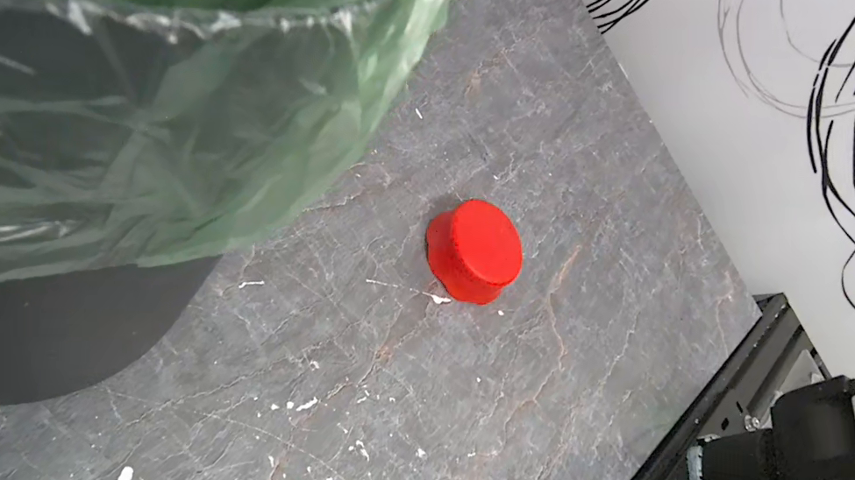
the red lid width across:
7 centimetres
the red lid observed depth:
42 centimetres
